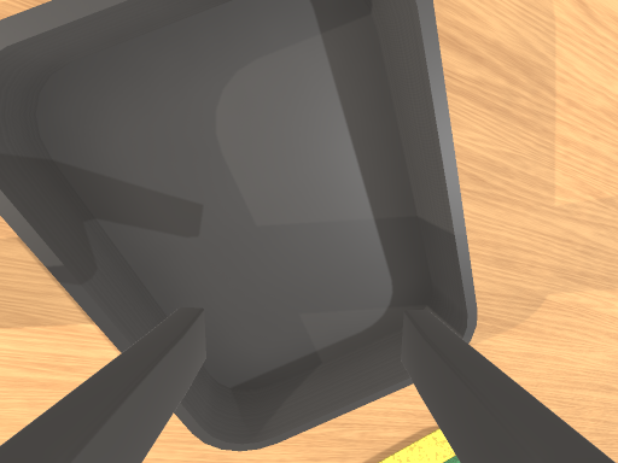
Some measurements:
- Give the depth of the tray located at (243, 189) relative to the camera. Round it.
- The distance from the camera to the tray located at (243, 189) is 0.19 metres.
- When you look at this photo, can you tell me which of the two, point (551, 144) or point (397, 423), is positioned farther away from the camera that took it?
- For point (551, 144) versus point (397, 423), the deeper object is point (397, 423).
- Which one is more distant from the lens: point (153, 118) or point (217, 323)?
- Comparing point (217, 323) and point (153, 118), the more distant object is point (217, 323).
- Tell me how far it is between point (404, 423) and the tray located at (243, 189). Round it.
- The vector from point (404, 423) to the tray located at (243, 189) has a length of 0.29 metres.
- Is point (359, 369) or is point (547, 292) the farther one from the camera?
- In this photo, of point (359, 369) and point (547, 292), the more distant one is point (547, 292).
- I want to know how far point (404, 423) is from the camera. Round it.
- The estimated depth of point (404, 423) from the camera is 0.31 metres.
